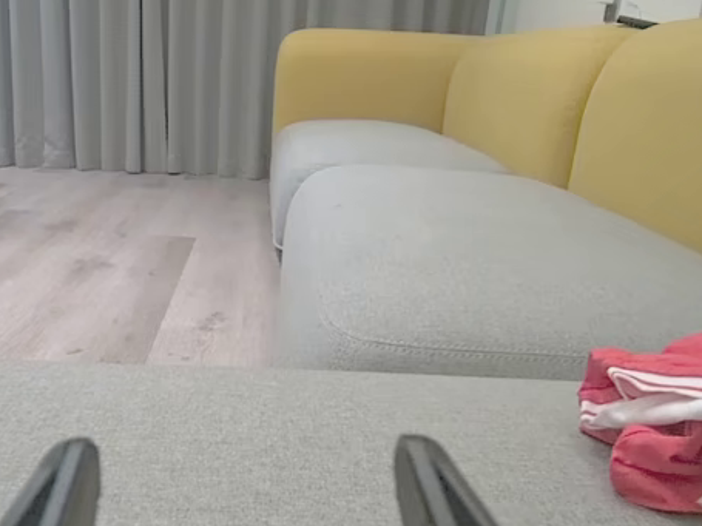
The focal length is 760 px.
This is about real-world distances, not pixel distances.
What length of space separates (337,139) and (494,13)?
172.2 centimetres

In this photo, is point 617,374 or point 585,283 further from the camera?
point 585,283

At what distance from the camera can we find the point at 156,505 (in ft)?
1.008

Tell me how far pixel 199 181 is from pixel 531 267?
2.910m

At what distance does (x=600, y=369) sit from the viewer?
395 mm

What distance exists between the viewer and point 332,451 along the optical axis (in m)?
0.371

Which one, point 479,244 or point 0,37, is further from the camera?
point 0,37

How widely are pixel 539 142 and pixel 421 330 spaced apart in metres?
1.306

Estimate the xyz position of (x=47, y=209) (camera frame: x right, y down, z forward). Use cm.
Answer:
(-110.8, -20.5, 271.7)

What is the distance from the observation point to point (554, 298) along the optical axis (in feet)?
2.564

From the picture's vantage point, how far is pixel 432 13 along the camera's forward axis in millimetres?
3776

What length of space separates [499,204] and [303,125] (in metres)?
1.537

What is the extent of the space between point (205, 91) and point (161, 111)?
233 mm

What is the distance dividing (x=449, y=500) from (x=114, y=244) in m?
2.334

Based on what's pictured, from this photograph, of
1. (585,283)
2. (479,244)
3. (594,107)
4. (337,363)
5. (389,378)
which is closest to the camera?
(389,378)

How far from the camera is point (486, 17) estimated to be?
3.756 metres

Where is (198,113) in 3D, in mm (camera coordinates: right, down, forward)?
(-735, -710, 3729)

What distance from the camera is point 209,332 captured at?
1631mm

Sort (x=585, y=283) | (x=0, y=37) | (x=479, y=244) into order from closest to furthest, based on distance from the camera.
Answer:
1. (x=585, y=283)
2. (x=479, y=244)
3. (x=0, y=37)

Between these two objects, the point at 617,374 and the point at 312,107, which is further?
the point at 312,107

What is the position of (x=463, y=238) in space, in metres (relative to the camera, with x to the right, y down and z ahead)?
(0.137, -0.027, 0.979)

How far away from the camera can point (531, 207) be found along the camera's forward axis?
1280 mm

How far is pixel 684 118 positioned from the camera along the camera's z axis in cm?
135.7
